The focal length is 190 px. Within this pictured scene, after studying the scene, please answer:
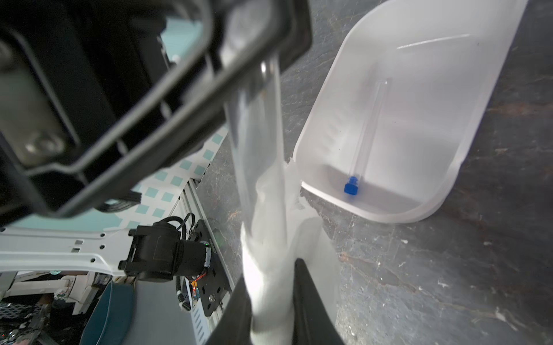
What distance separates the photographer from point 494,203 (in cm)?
16.8

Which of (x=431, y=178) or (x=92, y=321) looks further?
(x=92, y=321)

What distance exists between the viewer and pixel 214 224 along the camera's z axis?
1.517 feet

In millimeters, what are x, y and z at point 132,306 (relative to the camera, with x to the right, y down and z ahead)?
(-424, 395, 587)

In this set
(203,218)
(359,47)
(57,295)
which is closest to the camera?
(359,47)

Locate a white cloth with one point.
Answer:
(266, 227)

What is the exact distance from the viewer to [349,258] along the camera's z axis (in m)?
0.232

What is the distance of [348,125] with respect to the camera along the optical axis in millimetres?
293

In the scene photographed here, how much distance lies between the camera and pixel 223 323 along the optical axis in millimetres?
60

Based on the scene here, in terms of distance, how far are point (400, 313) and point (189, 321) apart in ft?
1.291

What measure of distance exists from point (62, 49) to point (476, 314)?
27.8 cm

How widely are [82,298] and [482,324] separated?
1.446m

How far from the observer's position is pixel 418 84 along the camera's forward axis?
0.247 metres

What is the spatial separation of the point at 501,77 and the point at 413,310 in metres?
0.230

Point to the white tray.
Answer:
(389, 219)

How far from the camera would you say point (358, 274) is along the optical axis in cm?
21.9

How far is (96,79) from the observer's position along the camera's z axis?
5.7 centimetres

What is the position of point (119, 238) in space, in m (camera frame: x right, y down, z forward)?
(-0.245, 0.107, 0.311)

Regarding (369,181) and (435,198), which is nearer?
(435,198)
